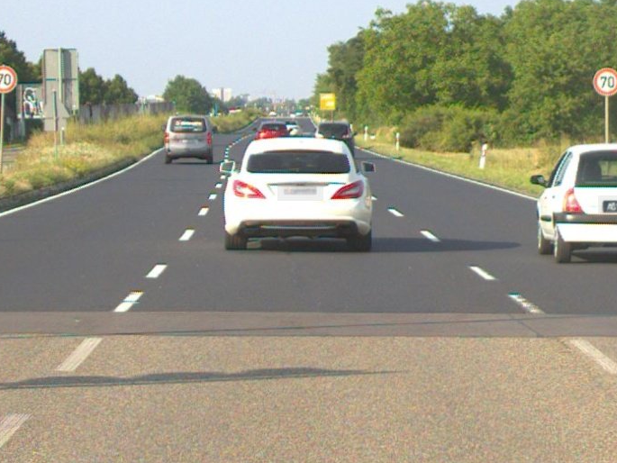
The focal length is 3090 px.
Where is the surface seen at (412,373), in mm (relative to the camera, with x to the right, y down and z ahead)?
(665, 904, 19881)

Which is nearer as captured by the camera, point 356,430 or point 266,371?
point 356,430

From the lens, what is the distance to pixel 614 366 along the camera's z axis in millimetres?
20562

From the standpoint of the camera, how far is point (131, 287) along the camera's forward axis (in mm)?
29372

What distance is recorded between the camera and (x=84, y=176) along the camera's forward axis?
74726 mm

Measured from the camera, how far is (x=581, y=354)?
21.7 metres

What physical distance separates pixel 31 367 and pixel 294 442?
14.6 ft

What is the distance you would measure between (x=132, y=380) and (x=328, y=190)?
733 inches

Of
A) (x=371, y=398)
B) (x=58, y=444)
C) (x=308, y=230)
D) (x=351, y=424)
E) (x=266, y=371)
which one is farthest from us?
(x=308, y=230)

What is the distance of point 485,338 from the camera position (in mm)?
23213

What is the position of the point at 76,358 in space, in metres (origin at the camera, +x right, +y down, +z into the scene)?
(-1.57, 0.85, 20.84)

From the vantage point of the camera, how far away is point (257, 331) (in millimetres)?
23557

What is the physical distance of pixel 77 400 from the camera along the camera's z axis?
17.7 meters

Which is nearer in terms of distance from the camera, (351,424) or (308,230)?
(351,424)

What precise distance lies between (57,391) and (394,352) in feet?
12.9

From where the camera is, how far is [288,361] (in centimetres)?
2085

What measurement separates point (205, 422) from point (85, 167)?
6029cm

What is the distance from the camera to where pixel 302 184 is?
123 feet

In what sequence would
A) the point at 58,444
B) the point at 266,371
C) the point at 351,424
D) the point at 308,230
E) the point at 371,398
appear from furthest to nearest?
1. the point at 308,230
2. the point at 266,371
3. the point at 371,398
4. the point at 351,424
5. the point at 58,444

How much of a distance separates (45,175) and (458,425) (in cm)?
4619

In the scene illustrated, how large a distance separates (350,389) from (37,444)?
3770 mm

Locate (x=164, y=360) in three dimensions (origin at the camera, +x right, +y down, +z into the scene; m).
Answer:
(-0.97, 0.86, 20.74)
